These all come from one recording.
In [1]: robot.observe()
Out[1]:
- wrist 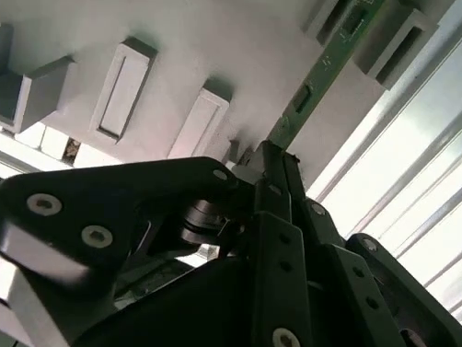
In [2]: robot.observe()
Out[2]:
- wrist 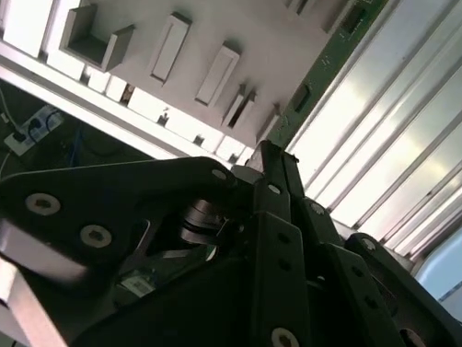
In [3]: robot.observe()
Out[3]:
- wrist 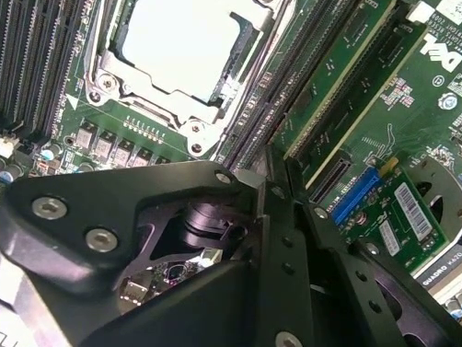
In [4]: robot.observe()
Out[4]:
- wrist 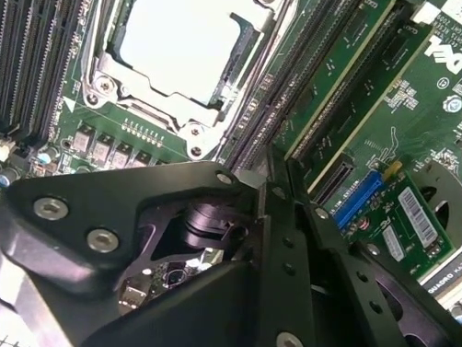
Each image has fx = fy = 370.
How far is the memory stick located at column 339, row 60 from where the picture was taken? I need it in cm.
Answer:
14.8
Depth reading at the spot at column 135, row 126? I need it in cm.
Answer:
18.7
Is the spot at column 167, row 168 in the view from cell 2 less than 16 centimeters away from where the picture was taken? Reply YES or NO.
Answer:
YES
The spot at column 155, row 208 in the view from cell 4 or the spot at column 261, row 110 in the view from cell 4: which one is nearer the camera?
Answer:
spot at column 155, row 208 in the view from cell 4
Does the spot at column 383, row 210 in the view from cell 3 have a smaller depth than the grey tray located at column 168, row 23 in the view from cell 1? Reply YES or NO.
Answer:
YES
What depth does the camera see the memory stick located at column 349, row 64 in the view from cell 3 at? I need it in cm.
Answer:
14.4
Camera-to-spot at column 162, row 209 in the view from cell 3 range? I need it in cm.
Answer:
9.5
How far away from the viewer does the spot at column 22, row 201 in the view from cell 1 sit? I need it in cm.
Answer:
7.3
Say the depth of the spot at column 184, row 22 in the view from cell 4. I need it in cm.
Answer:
15.3
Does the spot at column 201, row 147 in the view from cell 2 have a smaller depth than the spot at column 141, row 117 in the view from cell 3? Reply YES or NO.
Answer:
NO
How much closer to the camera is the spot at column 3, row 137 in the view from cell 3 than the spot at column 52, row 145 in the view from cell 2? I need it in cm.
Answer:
114.0
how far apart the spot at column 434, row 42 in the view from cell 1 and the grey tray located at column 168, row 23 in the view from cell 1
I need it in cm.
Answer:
14.3
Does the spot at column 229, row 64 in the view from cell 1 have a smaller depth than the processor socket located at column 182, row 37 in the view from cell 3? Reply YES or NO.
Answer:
NO
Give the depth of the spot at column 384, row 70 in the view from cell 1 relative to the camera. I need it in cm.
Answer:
17.9
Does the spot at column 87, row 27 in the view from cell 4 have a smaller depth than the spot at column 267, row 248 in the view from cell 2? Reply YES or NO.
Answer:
NO
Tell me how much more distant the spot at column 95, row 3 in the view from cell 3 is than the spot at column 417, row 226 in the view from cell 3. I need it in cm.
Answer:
2.4
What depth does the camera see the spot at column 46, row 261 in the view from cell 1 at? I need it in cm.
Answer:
6.9
